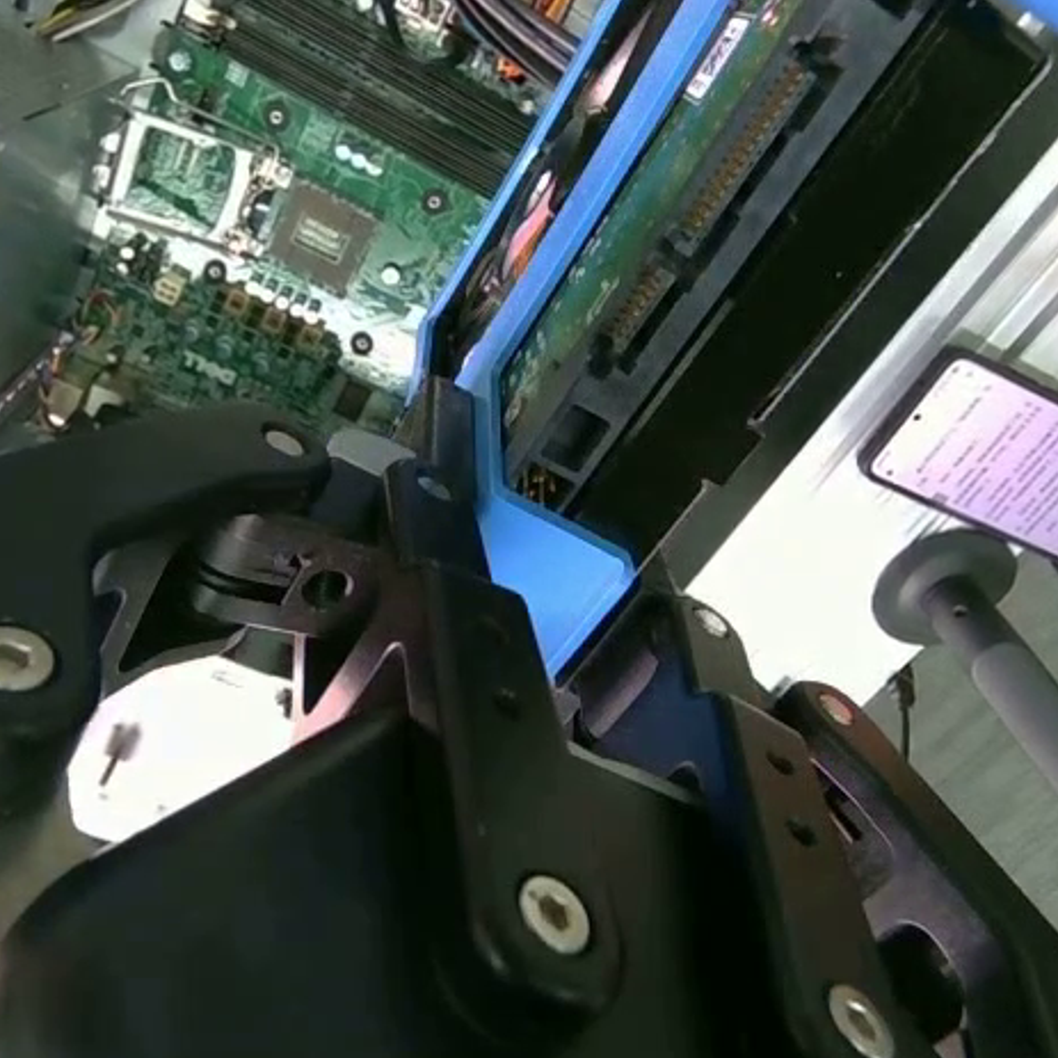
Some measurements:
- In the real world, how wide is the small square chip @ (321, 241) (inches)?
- Looks like 1.5 in.
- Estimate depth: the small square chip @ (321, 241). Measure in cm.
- It's 40.7 cm away.
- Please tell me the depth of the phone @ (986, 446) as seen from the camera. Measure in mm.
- Somewhere near 469 mm.
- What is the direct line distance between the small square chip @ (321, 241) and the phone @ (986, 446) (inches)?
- I'd say 13.9 in.
